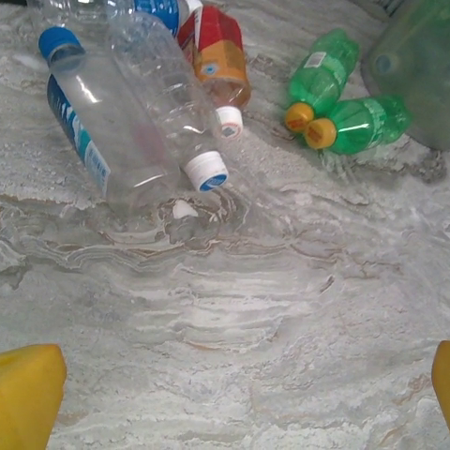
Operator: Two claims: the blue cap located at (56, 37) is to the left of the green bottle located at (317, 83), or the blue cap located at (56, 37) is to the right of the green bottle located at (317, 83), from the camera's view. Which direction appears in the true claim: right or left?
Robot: Left
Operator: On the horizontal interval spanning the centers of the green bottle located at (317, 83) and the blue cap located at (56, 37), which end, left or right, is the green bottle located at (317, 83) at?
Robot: Right
